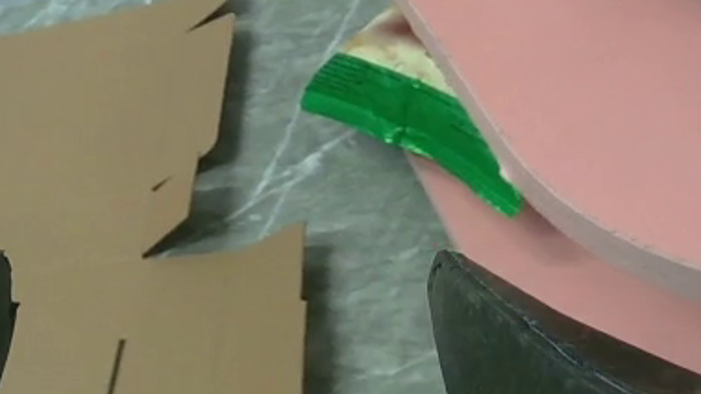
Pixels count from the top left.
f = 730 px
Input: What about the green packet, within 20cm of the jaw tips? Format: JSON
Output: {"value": false}
